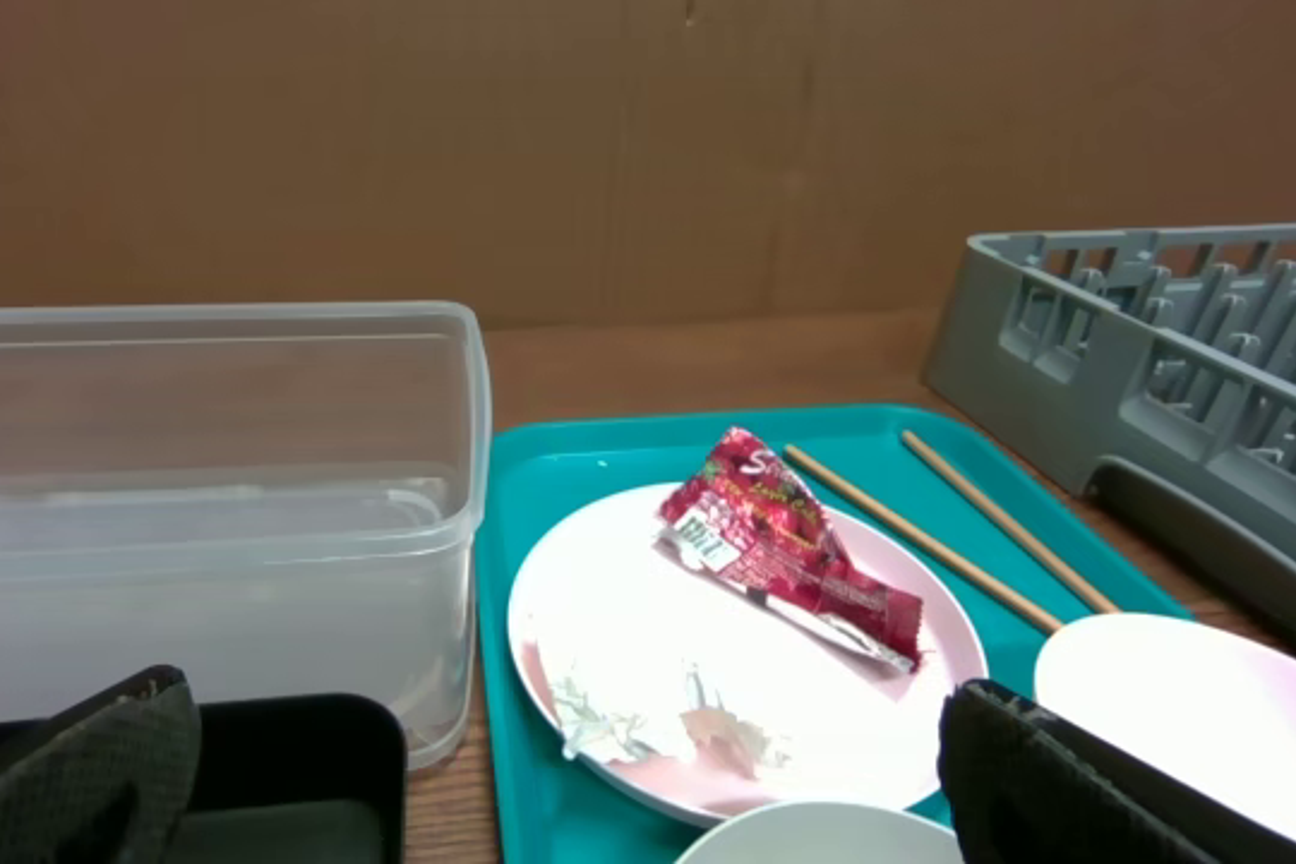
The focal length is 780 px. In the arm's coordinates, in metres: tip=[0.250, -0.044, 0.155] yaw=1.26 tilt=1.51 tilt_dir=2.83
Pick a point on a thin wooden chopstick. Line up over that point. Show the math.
Thin wooden chopstick: pixel (980, 577)
Spot straight below the gripper: below the picture
Error right in the picture: about 0.198 m
Error up in the picture: about 0.215 m
Picture right, in the arm's axes = (cos(yaw), sin(yaw)) = (cos(1.26), sin(1.26)) = (0.306, 0.952)
Picture up, in the arm's axes = (-sin(yaw), cos(yaw)) = (-0.952, 0.306)
Move = error right * picture right + error up * picture up = 0.198 * (0.306, 0.952) + 0.215 * (-0.952, 0.306) = (-0.144, 0.254) m
New position = tip + move = (0.250, -0.044) + (-0.144, 0.254) = (0.106, 0.210) m
Distance to move = sqrt((-0.144)^2 + 0.254^2) = 0.292 m
Lined up already (within 0.02 m)? 0.292 >= 0.02, so no
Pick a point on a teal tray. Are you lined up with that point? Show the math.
Teal tray: pixel (562, 464)
Spot straight below the gripper: below the picture
Error right in the picture: about 0.001 m
Error up in the picture: about 0.309 m
Picture right, in the arm's axes = (cos(yaw), sin(yaw)) = (cos(1.26), sin(1.26)) = (0.306, 0.952)
Picture up, in the arm's axes = (-sin(yaw), cos(yaw)) = (-0.952, 0.306)
Move = error right * picture right + error up * picture up = 0.001 * (0.306, 0.952) + 0.309 * (-0.952, 0.306) = (-0.294, 0.096) m
New position = tip + move = (0.250, -0.044) + (-0.294, 0.096) = (-0.044, 0.052) m
Distance to move = sqrt((-0.294)^2 + 0.096^2) = 0.309 m
Lined up (within 0.02 m)? 0.309 >= 0.02, so no
